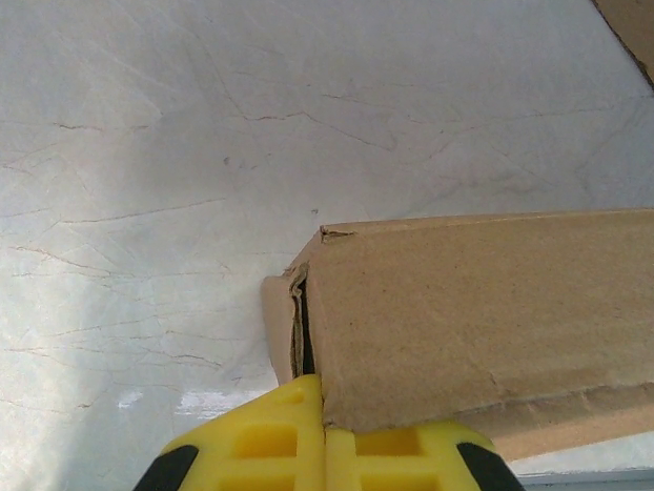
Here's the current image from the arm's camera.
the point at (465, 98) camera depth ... 274mm
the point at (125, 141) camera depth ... 232mm
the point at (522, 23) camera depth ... 281mm
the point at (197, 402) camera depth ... 243mm
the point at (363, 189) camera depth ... 261mm
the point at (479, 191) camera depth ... 278mm
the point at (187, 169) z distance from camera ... 239mm
